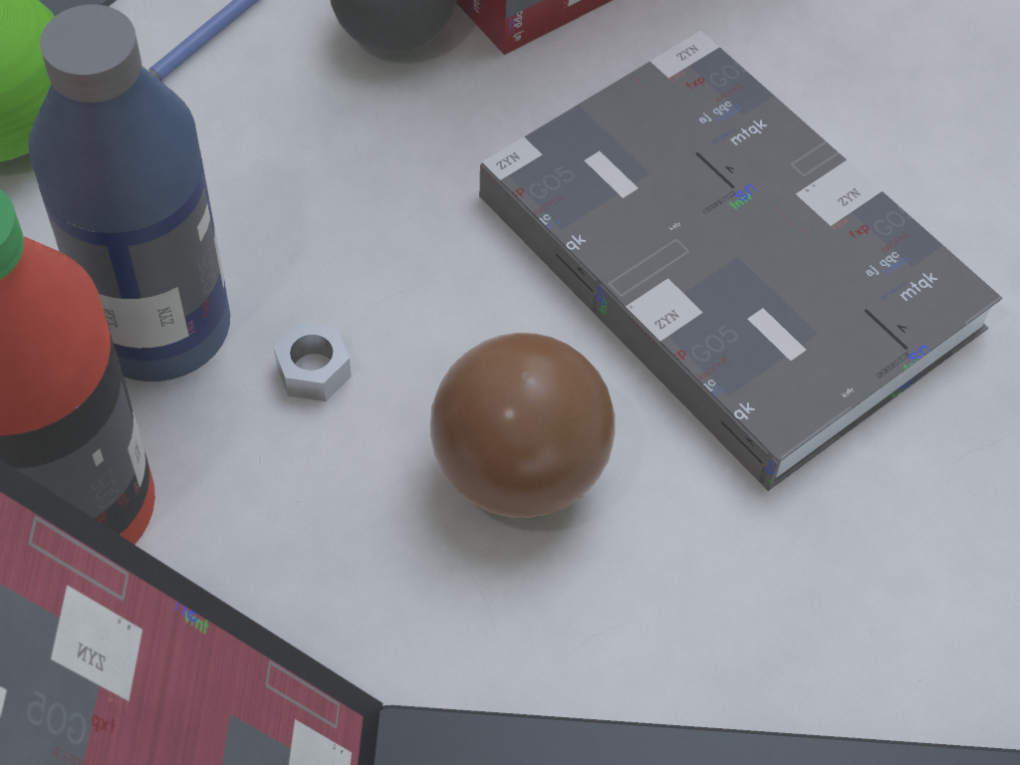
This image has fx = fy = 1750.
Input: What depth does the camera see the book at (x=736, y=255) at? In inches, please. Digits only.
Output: 27.0
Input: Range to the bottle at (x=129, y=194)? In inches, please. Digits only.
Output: 22.8
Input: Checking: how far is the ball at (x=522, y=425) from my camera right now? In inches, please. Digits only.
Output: 23.4
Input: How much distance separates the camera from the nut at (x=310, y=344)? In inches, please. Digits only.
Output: 26.6
